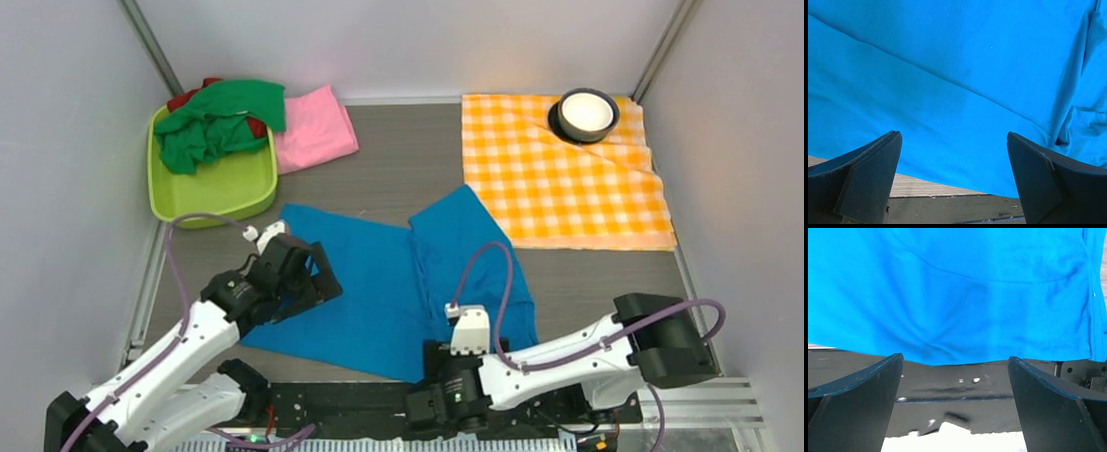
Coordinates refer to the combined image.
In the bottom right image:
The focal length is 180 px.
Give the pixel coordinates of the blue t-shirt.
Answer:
(948,289)

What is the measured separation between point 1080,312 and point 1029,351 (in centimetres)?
6.7

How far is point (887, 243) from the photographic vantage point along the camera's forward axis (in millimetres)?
165

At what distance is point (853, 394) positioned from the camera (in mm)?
81

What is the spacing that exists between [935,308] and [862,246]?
0.281 ft

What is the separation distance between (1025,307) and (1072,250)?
0.070 meters

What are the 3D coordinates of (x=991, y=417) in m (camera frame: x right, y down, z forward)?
(0.039, 0.089, 0.209)

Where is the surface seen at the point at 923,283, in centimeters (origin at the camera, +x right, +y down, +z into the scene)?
(-3.3, -5.3, 17.4)

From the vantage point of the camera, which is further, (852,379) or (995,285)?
(995,285)

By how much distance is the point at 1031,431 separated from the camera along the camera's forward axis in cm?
10.6

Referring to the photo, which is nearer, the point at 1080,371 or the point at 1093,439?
the point at 1093,439

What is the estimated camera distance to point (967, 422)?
0.208 m

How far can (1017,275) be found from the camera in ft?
0.582

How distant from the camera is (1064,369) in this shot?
0.657 feet

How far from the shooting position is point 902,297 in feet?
0.577

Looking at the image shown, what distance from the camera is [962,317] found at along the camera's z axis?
18.2 centimetres

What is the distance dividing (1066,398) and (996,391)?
13.8 cm

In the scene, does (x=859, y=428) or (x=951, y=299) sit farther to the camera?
(x=951, y=299)
